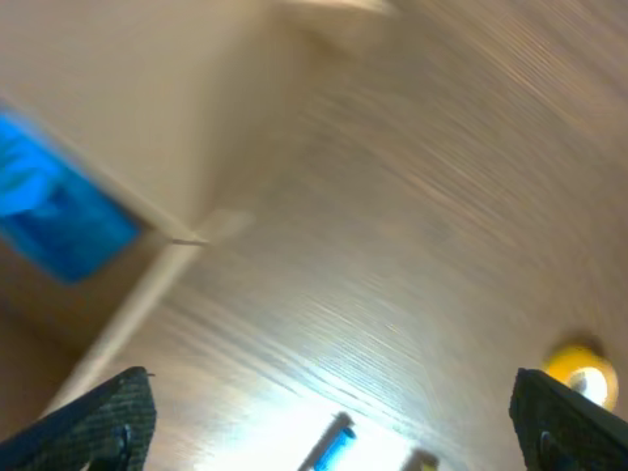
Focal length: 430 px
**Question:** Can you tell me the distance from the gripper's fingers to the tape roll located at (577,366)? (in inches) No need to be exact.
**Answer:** approx 12 inches

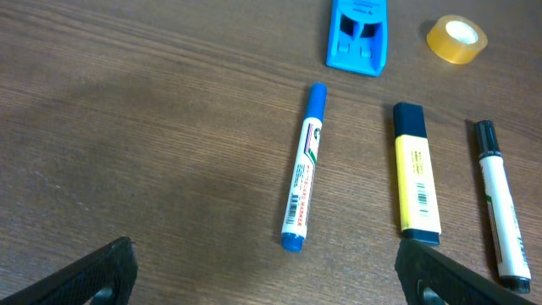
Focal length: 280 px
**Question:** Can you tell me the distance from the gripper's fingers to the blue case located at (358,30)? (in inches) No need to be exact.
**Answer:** approx 10 inches

